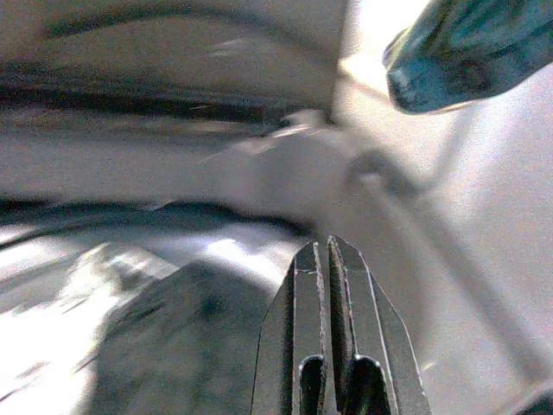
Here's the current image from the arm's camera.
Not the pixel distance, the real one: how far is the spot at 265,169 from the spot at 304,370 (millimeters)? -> 292 millimeters
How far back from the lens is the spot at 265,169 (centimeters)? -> 35.1 centimeters
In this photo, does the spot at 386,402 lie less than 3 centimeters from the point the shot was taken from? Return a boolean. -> false
